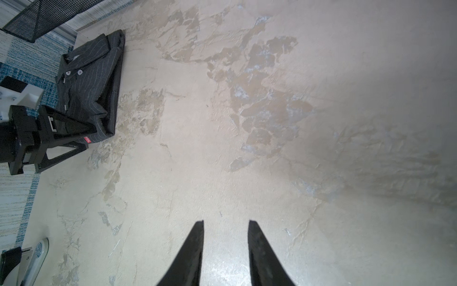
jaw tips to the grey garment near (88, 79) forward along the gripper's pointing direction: 30 cm.
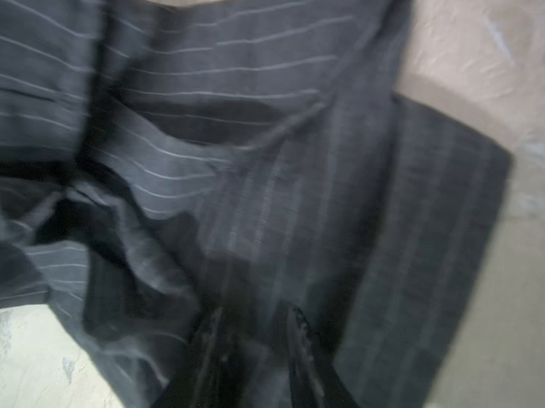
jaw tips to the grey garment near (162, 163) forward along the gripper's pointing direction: 4 cm.
